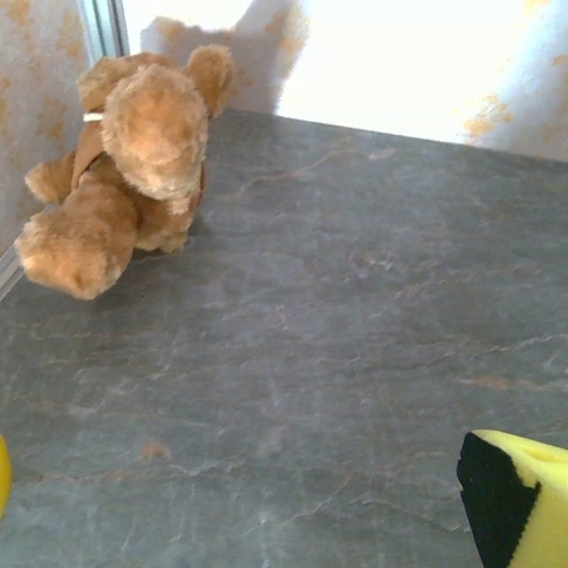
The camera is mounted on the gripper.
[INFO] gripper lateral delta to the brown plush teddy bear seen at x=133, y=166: left 2.3 inches
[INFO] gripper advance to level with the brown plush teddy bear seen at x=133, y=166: 8.4 inches
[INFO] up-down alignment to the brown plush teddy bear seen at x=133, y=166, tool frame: up 0.6 inches
